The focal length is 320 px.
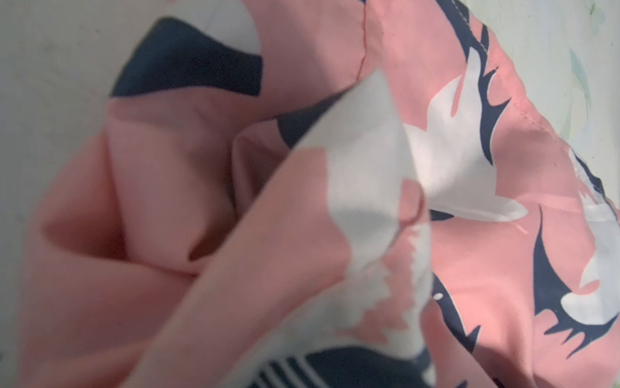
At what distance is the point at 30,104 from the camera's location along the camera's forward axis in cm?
8.1

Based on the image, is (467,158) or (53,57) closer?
(53,57)

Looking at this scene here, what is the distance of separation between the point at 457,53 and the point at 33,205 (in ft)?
0.58

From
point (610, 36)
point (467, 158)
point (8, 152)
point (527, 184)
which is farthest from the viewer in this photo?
point (610, 36)

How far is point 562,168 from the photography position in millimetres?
194

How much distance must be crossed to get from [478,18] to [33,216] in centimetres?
19.5

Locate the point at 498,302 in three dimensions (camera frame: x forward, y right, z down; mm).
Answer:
(137, 85, 46)

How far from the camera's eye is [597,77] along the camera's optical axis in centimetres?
25.2

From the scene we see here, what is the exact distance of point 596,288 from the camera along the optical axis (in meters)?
0.17

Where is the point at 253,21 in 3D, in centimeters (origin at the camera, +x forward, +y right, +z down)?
(10.2, -1.7, -4.9)

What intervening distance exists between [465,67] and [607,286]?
14.6 cm

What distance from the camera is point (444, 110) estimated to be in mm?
153

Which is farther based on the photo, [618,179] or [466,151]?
[618,179]

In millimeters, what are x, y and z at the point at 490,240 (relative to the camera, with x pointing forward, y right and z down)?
(149, 88, 22)

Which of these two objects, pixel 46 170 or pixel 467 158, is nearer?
pixel 46 170

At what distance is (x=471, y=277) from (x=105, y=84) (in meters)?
0.14

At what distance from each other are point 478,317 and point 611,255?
12.3 centimetres

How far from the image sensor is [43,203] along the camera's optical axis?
83 mm

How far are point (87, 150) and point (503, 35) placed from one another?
20.2 cm

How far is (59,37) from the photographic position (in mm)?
84

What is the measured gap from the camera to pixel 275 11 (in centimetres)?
10.4

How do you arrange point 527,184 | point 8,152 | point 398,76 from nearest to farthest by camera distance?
point 8,152 → point 398,76 → point 527,184

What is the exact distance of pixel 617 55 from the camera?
27.3 centimetres
